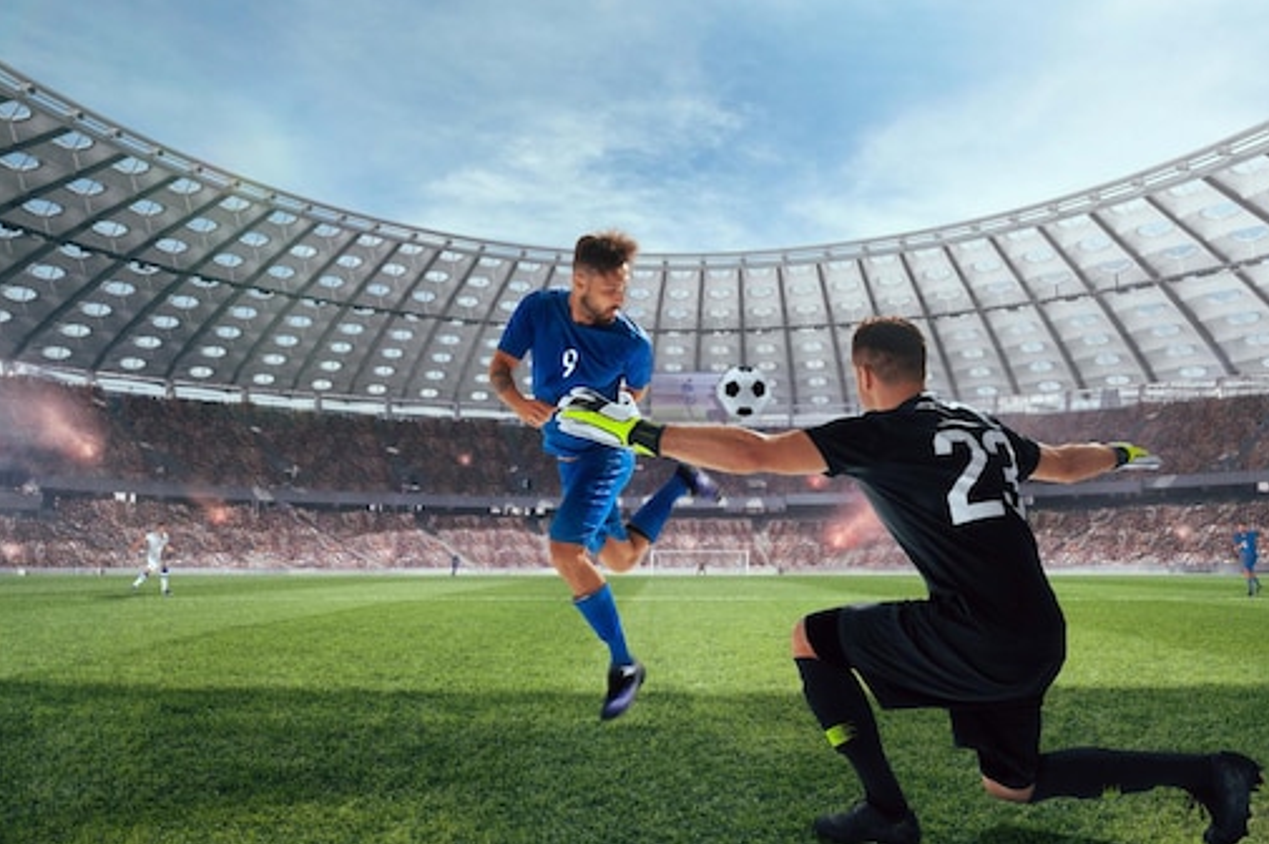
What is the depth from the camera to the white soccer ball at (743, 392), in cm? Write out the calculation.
Edge pixels: (716, 392), (771, 392)
True span across the line of sight ≈ 30.7 cm
Span in pixels = 771 − 716 = 55 px
Focal length ≈ 930 px
Distance = focal length × true span ÷ span in pixels = 930 × 30.7 ÷ 55 = 519.1 cm
